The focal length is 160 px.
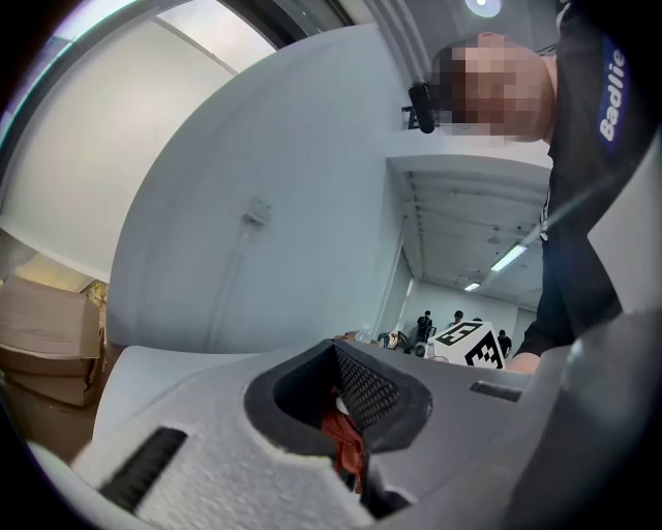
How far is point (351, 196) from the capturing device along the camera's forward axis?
948 millimetres

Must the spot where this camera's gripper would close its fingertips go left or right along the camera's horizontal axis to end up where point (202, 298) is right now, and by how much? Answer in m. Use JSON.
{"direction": "left", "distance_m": 0.423}

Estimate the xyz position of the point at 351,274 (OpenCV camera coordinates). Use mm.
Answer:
(153, 75, 1150)

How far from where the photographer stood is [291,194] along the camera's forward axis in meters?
0.61

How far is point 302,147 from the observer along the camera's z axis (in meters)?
0.59

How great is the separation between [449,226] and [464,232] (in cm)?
29.1

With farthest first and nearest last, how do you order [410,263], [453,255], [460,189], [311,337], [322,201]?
[410,263]
[453,255]
[460,189]
[311,337]
[322,201]

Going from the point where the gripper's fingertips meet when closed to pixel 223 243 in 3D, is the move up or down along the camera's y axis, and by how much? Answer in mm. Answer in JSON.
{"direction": "up", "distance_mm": 122}

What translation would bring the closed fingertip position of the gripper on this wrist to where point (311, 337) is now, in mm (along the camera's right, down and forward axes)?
(-125, 405, 810)

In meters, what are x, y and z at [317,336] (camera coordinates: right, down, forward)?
(-0.088, 0.470, 0.960)

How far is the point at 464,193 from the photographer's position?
4.615ft

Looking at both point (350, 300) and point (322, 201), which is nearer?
point (322, 201)

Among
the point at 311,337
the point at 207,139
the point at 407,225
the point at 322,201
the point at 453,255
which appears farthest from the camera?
the point at 453,255

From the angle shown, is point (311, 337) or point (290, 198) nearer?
point (290, 198)

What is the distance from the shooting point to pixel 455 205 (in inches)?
65.38

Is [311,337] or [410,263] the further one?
[410,263]

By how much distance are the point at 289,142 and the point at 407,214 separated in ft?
6.60

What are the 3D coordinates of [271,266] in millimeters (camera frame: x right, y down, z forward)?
(-241, 7, 613)

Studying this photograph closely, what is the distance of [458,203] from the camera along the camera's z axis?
5.241 ft

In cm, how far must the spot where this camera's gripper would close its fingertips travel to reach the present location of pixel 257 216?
53.0

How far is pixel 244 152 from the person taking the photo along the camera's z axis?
421 mm

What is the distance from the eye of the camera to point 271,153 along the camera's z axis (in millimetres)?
496

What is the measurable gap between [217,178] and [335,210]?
607mm

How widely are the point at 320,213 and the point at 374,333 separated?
67.95 inches

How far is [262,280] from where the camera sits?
0.59 m

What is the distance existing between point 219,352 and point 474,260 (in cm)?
404.0

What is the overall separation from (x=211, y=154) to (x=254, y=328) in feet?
2.14
